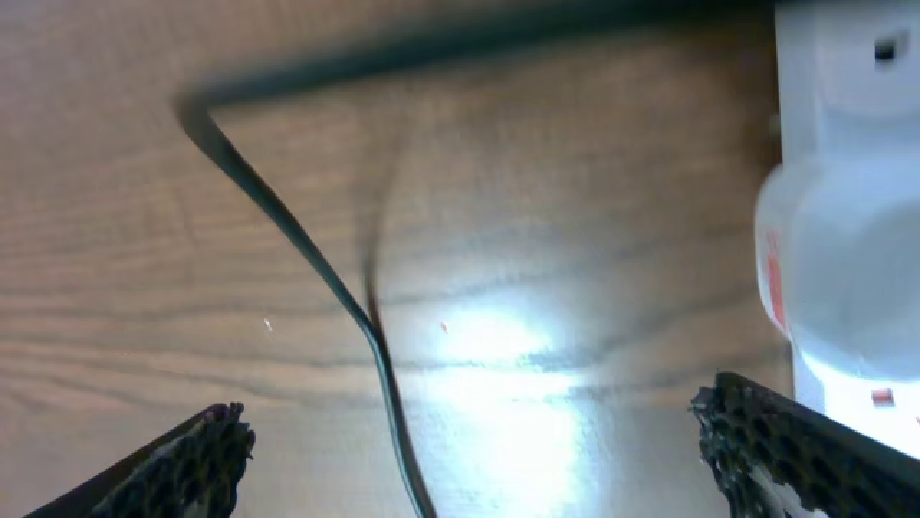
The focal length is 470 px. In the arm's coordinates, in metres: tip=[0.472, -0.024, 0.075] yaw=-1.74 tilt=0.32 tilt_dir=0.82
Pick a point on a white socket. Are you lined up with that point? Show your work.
White socket: at (848, 216)
Spot straight below the gripper: (516, 296)
Error right in the image ≈ 0.072 m
Error up in the image ≈ 0.043 m
Image right, in the arm's axes = (cos(yaw), sin(yaw)) = (cos(-1.74), sin(-1.74)) = (-0.168, -0.986)
Image up, in the arm's axes = (-sin(yaw), cos(yaw)) = (0.986, -0.168)
Move = error right × image right + error up × image up = 0.072 × (-0.168, -0.986) + 0.043 × (0.986, -0.168) = (0.030, -0.078) m
Goal = tip + move = (0.472, -0.024) + (0.030, -0.078) = (0.502, -0.102) m
Length of the move = √(0.030² + (-0.078)²) = 0.084 m
Lined up (within 0.02 m)? 0.084 ≥ 0.02, so no
